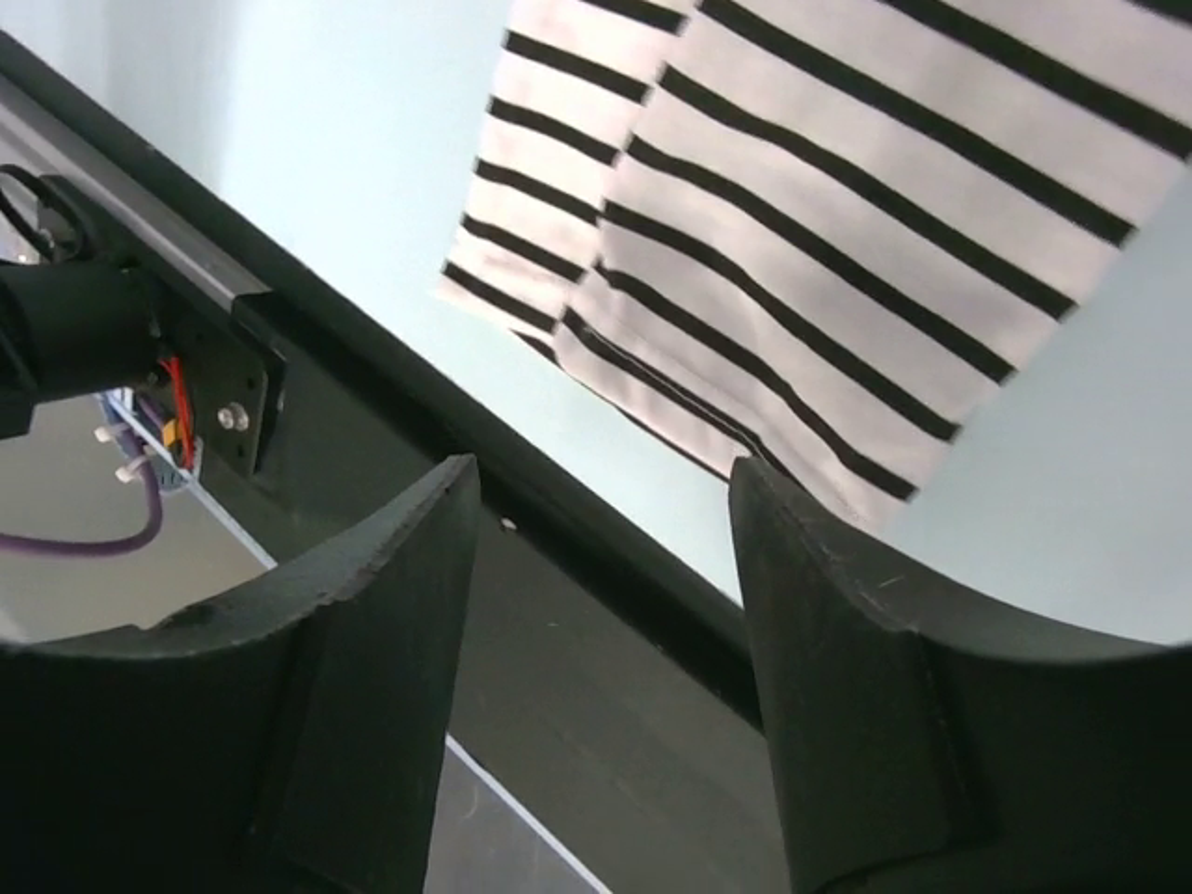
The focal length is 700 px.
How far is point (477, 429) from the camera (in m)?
0.283
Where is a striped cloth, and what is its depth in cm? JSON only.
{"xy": [801, 250], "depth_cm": 19.5}
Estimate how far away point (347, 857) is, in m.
0.083
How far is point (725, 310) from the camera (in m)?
0.213
